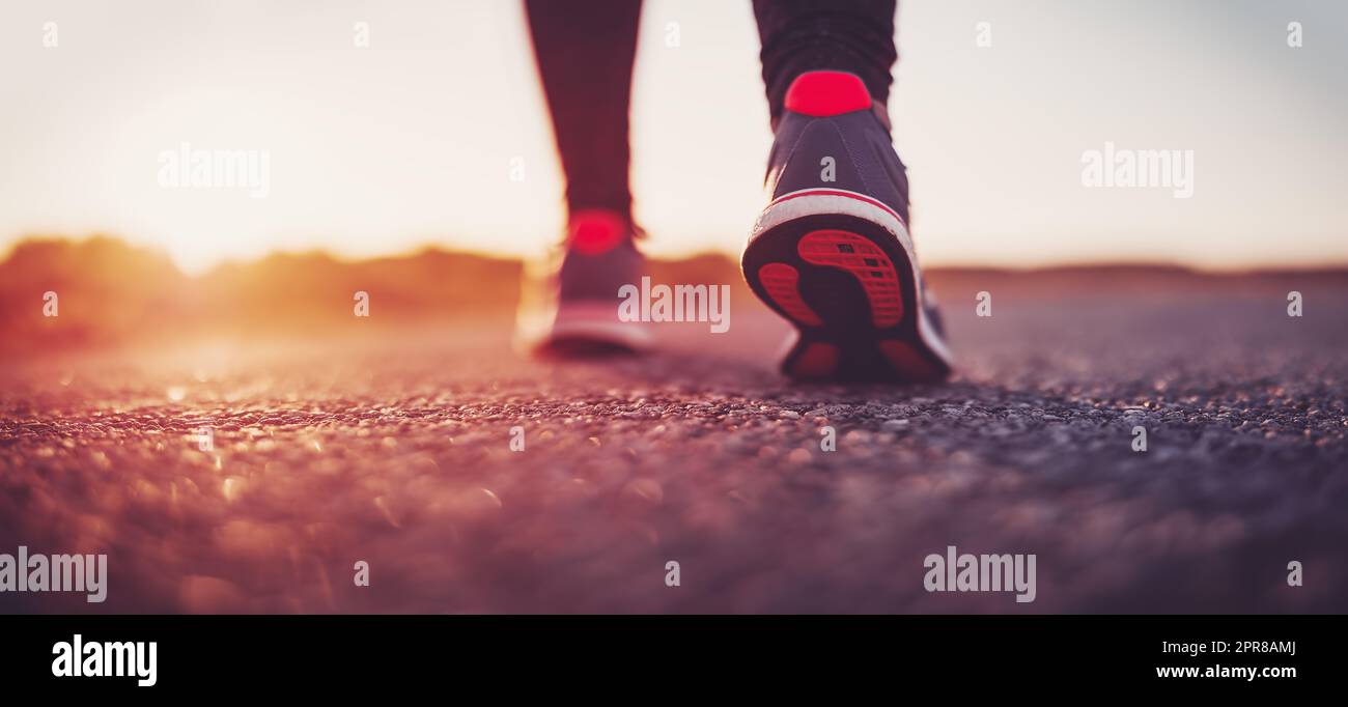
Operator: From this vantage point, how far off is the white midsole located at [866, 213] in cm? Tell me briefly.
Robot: 44.6cm from the camera.
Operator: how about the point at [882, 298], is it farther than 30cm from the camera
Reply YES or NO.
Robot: YES
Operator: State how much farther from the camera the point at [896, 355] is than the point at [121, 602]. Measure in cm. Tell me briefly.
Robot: Close to 26.0cm.
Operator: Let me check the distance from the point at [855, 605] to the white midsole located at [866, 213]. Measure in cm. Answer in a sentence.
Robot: That's roughly 24.3cm.
